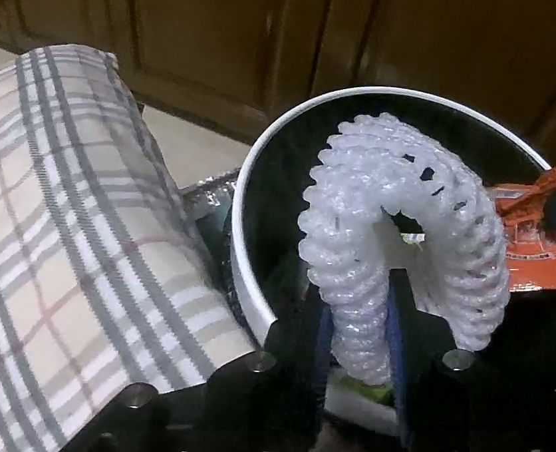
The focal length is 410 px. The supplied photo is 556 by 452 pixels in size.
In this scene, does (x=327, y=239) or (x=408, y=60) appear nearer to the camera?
(x=327, y=239)

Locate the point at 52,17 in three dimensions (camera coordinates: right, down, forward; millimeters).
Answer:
(-532, -432, 745)

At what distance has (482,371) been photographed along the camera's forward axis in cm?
7.1

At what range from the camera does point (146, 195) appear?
0.222 m

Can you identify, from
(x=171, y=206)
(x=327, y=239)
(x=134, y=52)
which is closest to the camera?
(x=327, y=239)

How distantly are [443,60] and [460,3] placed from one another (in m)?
0.082

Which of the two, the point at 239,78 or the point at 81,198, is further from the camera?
the point at 239,78

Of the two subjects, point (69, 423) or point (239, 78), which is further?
point (239, 78)

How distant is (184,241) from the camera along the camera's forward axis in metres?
0.219

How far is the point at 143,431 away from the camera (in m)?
0.069

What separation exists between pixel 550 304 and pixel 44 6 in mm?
1012

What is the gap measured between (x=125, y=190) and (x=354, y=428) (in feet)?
0.529

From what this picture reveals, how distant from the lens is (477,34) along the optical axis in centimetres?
41.0

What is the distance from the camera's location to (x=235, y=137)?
0.872m

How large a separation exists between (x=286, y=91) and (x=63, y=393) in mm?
570

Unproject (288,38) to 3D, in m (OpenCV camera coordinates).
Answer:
(0.008, -0.268, 0.558)

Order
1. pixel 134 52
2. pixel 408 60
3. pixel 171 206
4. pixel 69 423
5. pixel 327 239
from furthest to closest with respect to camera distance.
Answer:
pixel 134 52
pixel 408 60
pixel 171 206
pixel 69 423
pixel 327 239

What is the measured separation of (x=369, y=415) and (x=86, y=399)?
0.424 ft

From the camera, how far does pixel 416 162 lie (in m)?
0.115

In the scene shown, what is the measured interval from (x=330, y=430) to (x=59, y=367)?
0.131 m

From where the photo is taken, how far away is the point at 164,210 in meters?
0.227

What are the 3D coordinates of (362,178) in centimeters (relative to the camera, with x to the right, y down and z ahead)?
(2.4, -1.4, 11.5)

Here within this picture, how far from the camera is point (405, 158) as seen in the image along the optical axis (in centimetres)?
11.6
